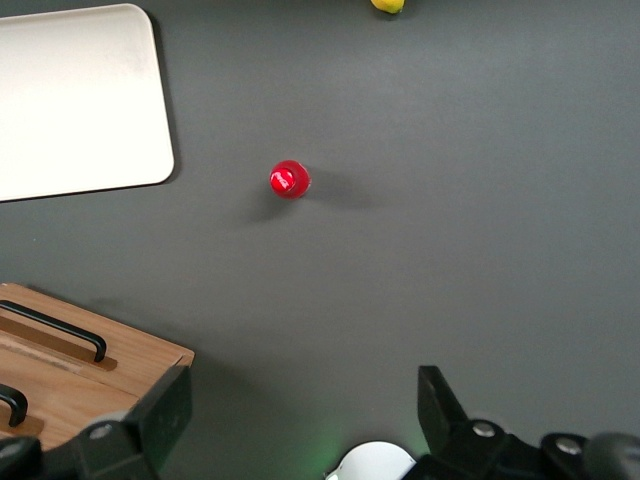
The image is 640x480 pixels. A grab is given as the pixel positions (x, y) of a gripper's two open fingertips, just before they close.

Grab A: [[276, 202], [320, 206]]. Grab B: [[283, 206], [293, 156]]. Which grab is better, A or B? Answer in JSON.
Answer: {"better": "B", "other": "misses"}

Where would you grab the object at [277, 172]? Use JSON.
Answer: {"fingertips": [[264, 175], [308, 182]]}

